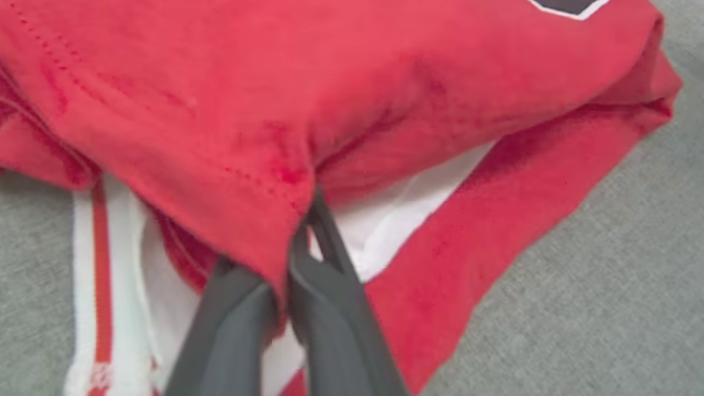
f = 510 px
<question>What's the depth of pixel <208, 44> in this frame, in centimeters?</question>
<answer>About 11.9 centimeters.</answer>
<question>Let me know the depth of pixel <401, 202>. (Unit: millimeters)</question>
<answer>About 149 millimeters.</answer>
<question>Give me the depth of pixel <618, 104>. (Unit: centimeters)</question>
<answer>About 19.5 centimeters.</answer>
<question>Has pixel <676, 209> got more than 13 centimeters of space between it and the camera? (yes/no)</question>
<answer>Yes.</answer>
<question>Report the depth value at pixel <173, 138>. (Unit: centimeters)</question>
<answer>About 9.9 centimeters.</answer>
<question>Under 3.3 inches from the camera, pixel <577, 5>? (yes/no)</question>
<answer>No.</answer>
